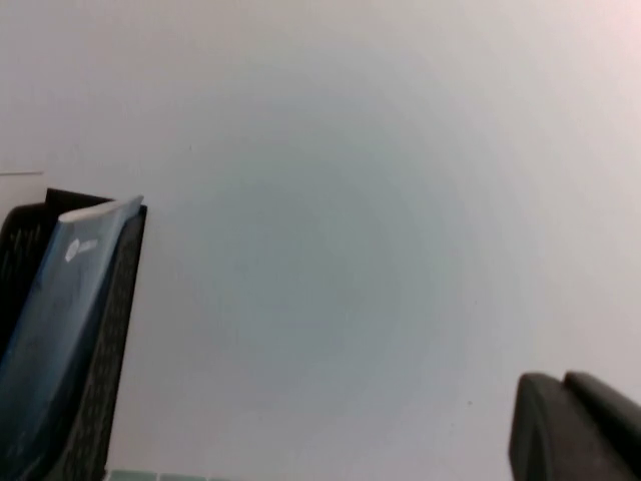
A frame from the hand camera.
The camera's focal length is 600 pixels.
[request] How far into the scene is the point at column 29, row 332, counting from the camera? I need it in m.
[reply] 0.355
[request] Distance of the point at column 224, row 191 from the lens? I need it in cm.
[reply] 55.8
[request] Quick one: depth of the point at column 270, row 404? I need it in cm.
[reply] 58.9
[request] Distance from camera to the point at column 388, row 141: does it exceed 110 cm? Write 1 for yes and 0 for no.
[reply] 0
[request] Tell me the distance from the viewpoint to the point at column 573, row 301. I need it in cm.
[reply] 58.9
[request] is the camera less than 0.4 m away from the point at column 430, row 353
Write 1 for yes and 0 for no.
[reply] 0
